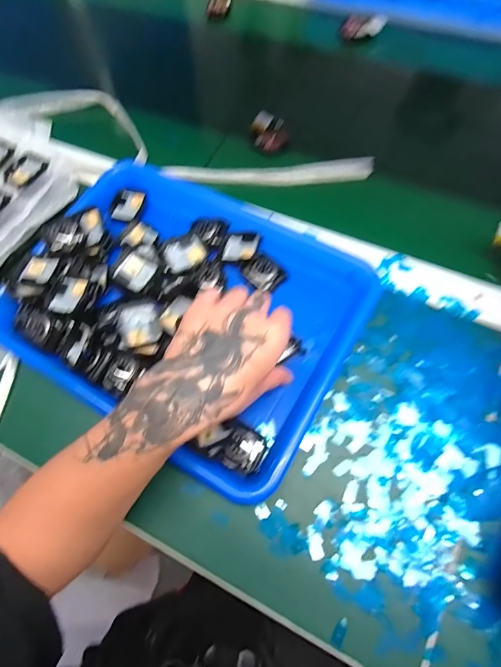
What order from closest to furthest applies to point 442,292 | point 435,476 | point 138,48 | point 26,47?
point 435,476 < point 442,292 < point 26,47 < point 138,48

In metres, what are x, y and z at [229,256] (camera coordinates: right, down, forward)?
(-0.023, -0.081, 0.419)

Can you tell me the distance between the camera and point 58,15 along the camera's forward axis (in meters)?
0.757

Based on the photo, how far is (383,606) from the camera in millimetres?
303

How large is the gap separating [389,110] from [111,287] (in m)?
0.921

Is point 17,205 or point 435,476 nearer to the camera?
point 435,476

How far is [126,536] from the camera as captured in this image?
3.060ft

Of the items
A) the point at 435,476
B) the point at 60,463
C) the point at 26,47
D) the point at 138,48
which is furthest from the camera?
the point at 138,48

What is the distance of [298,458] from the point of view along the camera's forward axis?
1.136 feet

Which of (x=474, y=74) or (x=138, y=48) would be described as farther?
(x=138, y=48)

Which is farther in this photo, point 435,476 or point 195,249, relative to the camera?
point 195,249

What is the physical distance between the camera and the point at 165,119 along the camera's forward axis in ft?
3.335

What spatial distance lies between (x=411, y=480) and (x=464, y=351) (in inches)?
5.08

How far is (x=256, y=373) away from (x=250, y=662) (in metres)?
0.256

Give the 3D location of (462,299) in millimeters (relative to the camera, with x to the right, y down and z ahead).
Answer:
(203, -33, 394)

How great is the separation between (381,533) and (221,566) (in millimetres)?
132

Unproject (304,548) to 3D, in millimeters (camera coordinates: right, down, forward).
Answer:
(42, 170, 319)

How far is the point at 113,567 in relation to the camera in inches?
36.67

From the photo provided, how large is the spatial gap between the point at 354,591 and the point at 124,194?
44.7cm

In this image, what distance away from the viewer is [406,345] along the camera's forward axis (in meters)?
0.380

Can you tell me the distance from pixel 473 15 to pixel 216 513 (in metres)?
0.708

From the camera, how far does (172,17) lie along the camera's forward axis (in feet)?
2.818

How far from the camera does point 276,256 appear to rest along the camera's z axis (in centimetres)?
41.2
